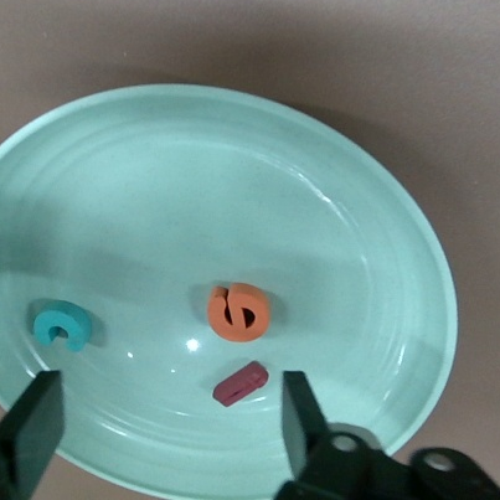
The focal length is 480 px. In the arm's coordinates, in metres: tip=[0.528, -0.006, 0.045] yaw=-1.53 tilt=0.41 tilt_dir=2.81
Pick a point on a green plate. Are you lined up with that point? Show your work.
Green plate: pixel (139, 199)
Where the gripper would land: (195, 302)
Error right in the image ≈ -0.021 m
Error up in the image ≈ 0.047 m
Image right, in the arm's axes = (cos(yaw), sin(yaw)) = (cos(-1.53), sin(-1.53)) = (0.041, -0.999)
Image up, in the arm's axes = (-sin(yaw), cos(yaw)) = (0.999, 0.041)
Move = error right × image right + error up × image up = -0.021 × (0.041, -0.999) + 0.047 × (0.999, 0.041) = (0.046, 0.023) m
Goal = tip + move = (0.528, -0.006) + (0.046, 0.023) = (0.574, 0.017) m
Length of the move = √(0.046² + 0.023²) = 0.051 m
Lined up (within 0.02 m)? 0.051 ≥ 0.02, so no
